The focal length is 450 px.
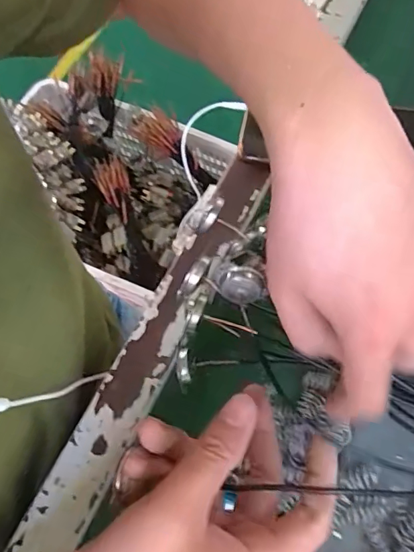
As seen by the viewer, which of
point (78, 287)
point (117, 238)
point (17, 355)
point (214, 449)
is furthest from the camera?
point (117, 238)

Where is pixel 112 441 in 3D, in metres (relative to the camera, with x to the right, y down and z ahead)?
(-0.061, 0.112, 0.327)

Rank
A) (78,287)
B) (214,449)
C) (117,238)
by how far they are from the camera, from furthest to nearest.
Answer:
1. (117,238)
2. (78,287)
3. (214,449)

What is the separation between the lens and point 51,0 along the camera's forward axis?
8.90 inches

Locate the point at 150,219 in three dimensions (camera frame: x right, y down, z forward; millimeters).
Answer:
(-110, -124, 967)

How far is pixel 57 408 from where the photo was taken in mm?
356

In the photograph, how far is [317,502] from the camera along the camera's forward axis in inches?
8.50

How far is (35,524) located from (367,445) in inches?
8.64

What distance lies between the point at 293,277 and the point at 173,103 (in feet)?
3.131

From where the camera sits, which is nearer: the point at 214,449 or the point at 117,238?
the point at 214,449

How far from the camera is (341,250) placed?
172 mm

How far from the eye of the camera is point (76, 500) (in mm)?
319

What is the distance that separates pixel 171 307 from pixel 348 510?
0.596ft

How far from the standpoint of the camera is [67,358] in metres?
0.357

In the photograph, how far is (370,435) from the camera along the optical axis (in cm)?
28.3

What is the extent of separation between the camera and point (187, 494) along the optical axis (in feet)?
0.618

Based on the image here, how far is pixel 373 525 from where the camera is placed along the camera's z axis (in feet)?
0.842

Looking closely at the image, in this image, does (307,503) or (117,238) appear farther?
(117,238)

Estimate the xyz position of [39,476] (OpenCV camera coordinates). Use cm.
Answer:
(-11.6, 14.3, 35.4)

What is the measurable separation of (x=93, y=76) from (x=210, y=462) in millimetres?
891

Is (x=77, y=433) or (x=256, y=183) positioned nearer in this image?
(x=77, y=433)

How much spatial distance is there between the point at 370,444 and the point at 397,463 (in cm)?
1.9

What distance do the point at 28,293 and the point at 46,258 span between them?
25mm
